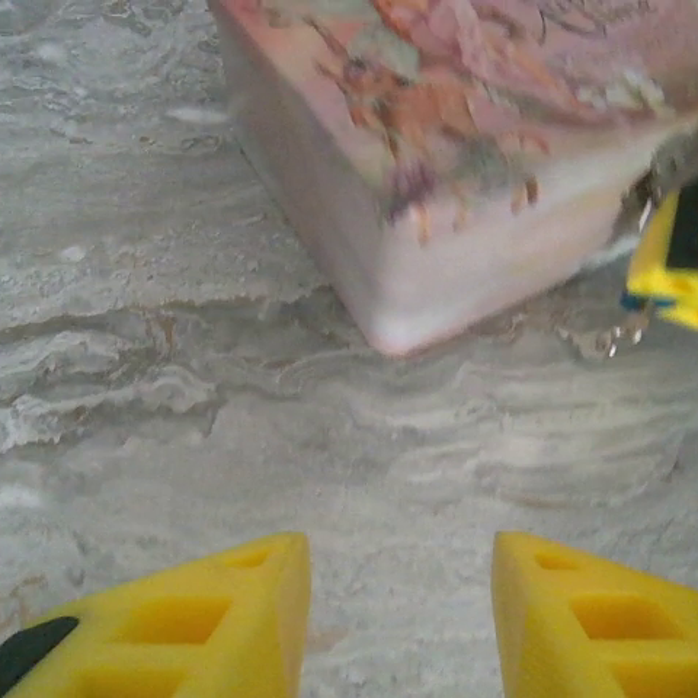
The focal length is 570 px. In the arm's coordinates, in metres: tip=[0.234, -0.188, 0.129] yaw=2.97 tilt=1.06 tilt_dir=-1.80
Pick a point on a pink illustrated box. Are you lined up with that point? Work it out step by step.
Pink illustrated box: pixel (451, 149)
Going straight down, the gripper lands at: (366, 655)
Error right in the image ≈ 0.019 m
Error up in the image ≈ 0.141 m
Image right, in the arm's axes = (cos(yaw), sin(yaw)) = (cos(2.97), sin(2.97)) = (-0.985, 0.171)
Image up, in the arm's axes = (-sin(yaw), cos(yaw)) = (-0.171, -0.985)
Move = error right · image right + error up · image up = 0.019 · (-0.985, 0.171) + 0.141 · (-0.171, -0.985) = (-0.043, -0.136) m
Goal = tip + move = (0.234, -0.188) + (-0.043, -0.136) = (0.191, -0.324) m
Distance to move = √((-0.043)² + (-0.136)²) = 0.143 m
Lined up (within 0.02 m)? 0.143 ≥ 0.02, so no
